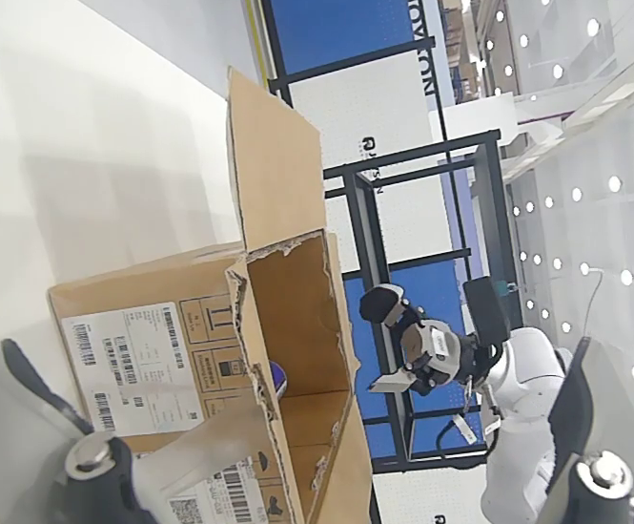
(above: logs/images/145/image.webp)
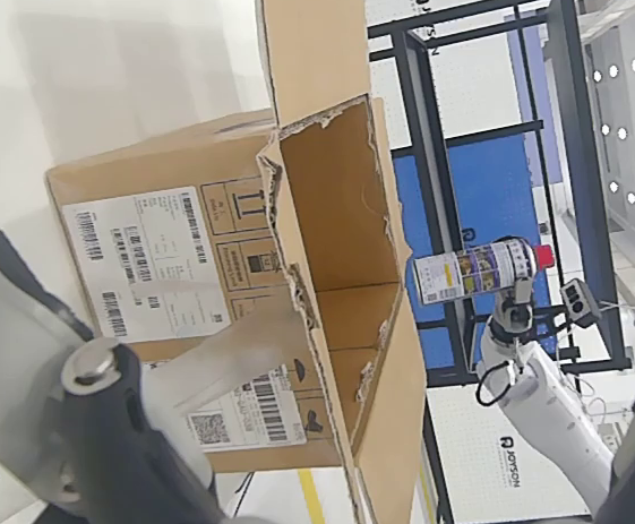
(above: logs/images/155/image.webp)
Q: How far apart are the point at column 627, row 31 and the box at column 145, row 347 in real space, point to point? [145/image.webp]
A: 5.30 meters
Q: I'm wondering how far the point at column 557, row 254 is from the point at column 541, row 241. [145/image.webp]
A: 0.28 meters
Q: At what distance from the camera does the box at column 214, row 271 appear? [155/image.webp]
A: 0.36 meters
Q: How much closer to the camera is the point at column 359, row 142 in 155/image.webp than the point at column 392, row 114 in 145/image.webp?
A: 2.63 meters
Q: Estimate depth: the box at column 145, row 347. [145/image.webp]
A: 0.35 meters
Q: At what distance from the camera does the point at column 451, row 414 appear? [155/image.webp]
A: 3.51 meters
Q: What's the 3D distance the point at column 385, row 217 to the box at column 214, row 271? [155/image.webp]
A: 0.31 meters
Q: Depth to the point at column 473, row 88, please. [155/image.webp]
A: 3.02 meters
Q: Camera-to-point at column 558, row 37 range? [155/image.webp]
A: 0.99 meters
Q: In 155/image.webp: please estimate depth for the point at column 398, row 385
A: 0.53 meters
